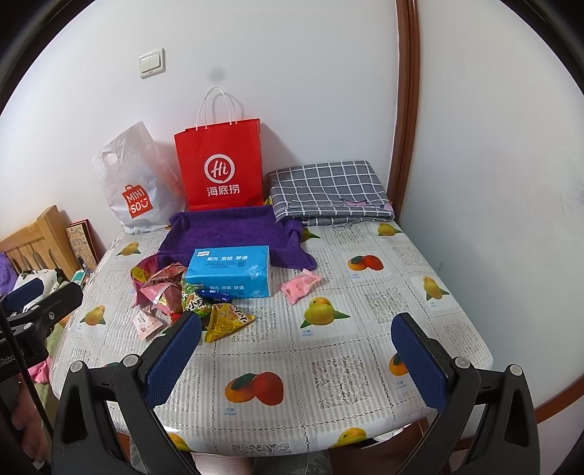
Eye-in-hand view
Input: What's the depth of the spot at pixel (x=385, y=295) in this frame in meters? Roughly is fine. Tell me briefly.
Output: Close to 0.41 m.
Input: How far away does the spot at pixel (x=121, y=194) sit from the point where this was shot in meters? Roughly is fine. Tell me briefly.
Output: 0.51 m, roughly.
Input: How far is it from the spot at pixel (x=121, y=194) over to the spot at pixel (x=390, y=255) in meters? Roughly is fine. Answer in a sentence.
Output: That's roughly 0.77 m.
